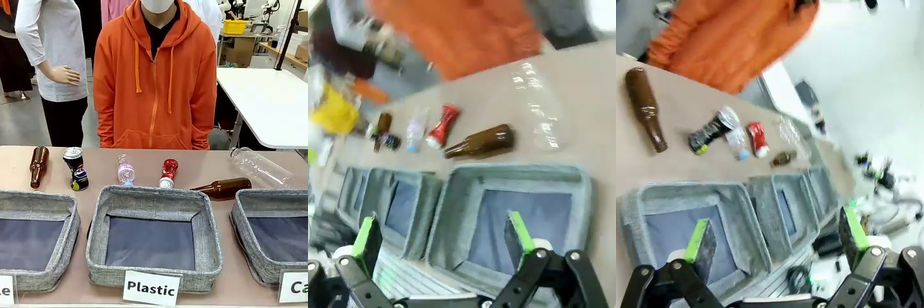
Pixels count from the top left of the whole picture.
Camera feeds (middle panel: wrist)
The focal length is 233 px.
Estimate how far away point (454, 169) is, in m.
0.471
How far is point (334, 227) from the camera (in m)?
2.356
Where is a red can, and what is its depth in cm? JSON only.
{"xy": [443, 125], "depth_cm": 66.0}
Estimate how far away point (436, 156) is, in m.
0.691
